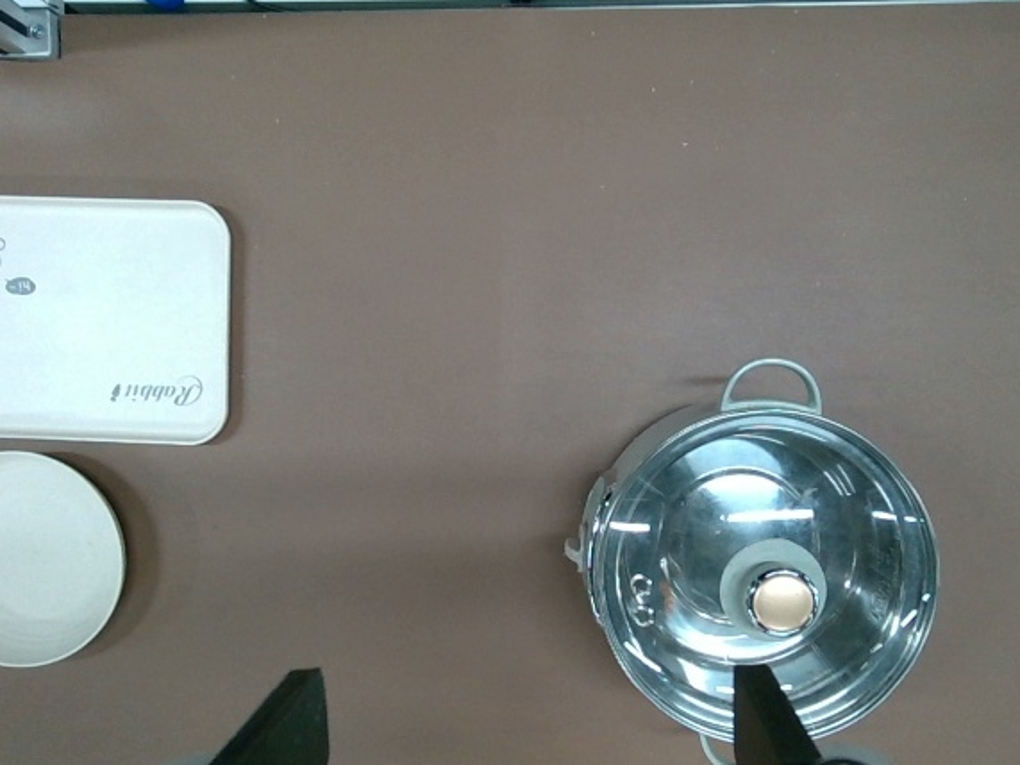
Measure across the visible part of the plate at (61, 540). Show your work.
True size ≈ 17.9 cm
Edge pixels: (62, 463), (62, 658)
Size in the image = 658 − 463 = 195 px
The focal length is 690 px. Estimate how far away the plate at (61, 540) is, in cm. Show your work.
Distance from the camera = focal length × true size / size in the image = 690 × 17.9 / 195 = 63.3 cm
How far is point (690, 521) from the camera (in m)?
0.58
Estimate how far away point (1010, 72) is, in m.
0.59
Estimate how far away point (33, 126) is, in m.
0.63
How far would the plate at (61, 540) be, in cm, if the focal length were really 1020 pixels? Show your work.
Distance from the camera = focal length × true size / size in the image = 1020 × 17.9 / 195 = 93.6 cm
